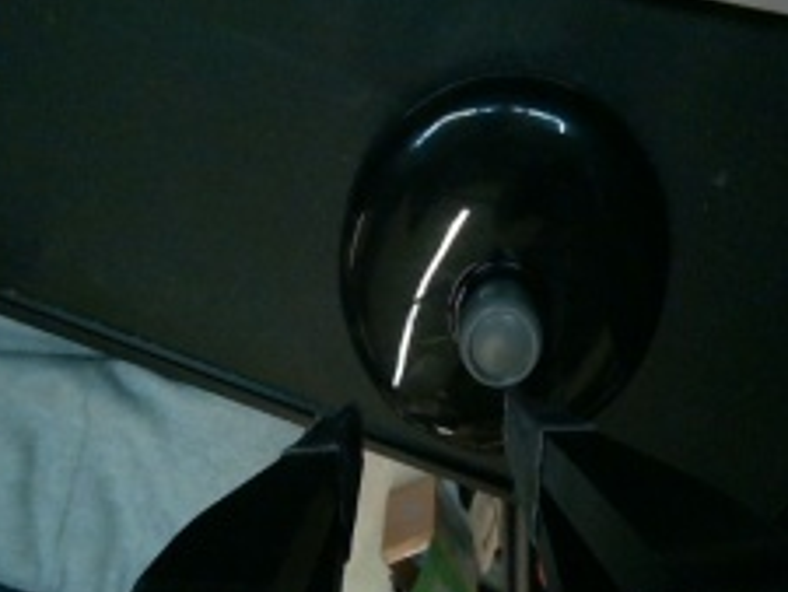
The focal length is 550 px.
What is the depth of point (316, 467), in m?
0.107
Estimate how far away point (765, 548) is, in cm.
7.5
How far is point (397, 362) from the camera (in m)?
0.214
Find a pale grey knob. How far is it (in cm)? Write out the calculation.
Pixel: (502, 334)
Edges: (461, 346), (537, 320)
Apparent size = √((537 - 461)² + (346 - 320)²) = 80 px
True size ≈ 2.6 cm
Depth = focal length · true size / apparent size = 550 · 2.6 / 80 = 17.9 cm
